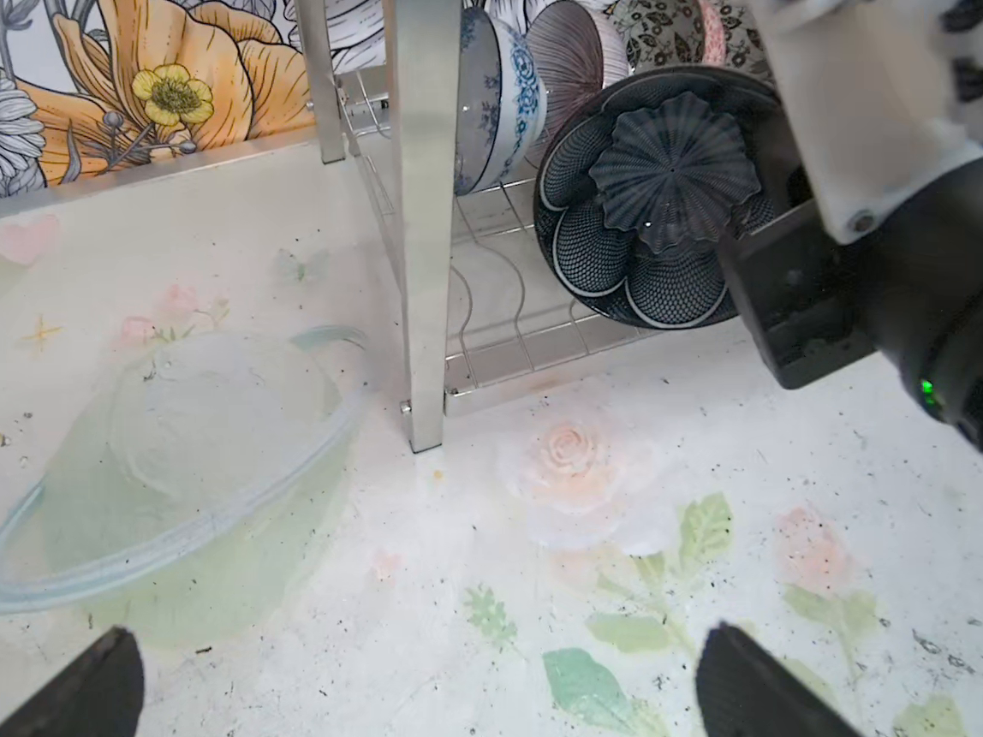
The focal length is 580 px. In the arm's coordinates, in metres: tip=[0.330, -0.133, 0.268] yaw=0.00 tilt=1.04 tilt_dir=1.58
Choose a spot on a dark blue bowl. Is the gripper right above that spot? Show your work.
Dark blue bowl: at (646, 199)
Where the gripper would land: (427, 718)
Gap right in the image ≈ 0.108 m
Gap up in the image ≈ 0.194 m
Image right, in the arm's axes = (cos(yaw), sin(yaw)) = (cos(0.00), sin(0.00)) = (1.000, 0.000)
Image up, in the arm's axes = (-sin(yaw), cos(yaw)) = (0.000, 1.000)
Move = gap right * image right + gap up * image up = 0.108 * (1.000, 0.000) + 0.194 * (0.000, 1.000) = (0.108, 0.194) m
Goal = tip + move = (0.330, -0.133) + (0.108, 0.194) = (0.438, 0.061) m
Distance to move = sqrt(0.108^2 + 0.194^2) = 0.222 m
Lined up (within 0.02 m)? 0.222 >= 0.02, so no
